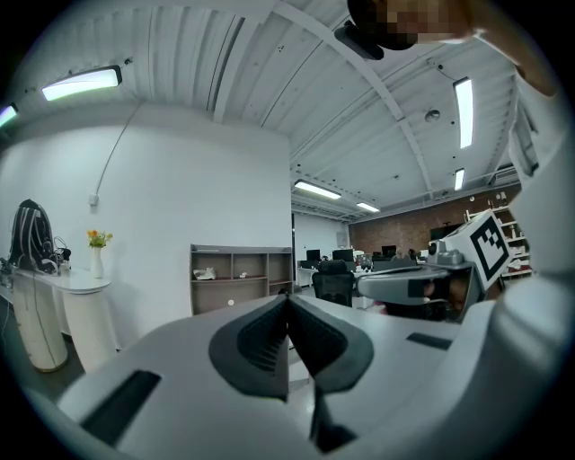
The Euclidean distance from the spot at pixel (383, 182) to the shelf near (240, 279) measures 12 feet.
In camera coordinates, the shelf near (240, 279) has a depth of 3 feet.
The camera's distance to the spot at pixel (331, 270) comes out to 5 feet.
